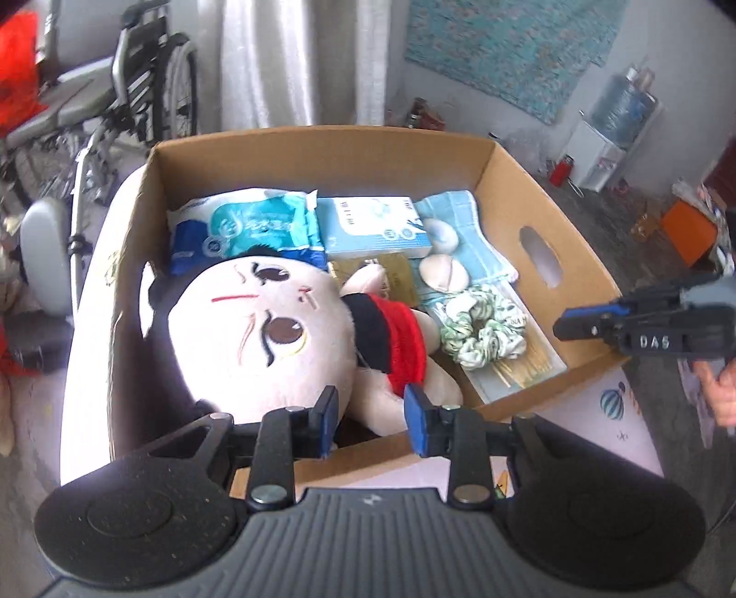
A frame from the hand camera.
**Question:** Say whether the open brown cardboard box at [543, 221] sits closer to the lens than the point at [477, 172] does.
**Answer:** yes

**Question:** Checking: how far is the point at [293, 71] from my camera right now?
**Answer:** 59.8 centimetres

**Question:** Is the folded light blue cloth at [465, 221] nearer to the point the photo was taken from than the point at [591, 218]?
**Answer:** yes

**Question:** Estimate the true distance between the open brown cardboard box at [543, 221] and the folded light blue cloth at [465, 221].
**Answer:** 10.4 centimetres

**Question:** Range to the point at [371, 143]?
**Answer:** 32.4 centimetres

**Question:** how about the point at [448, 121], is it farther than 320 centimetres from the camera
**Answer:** no

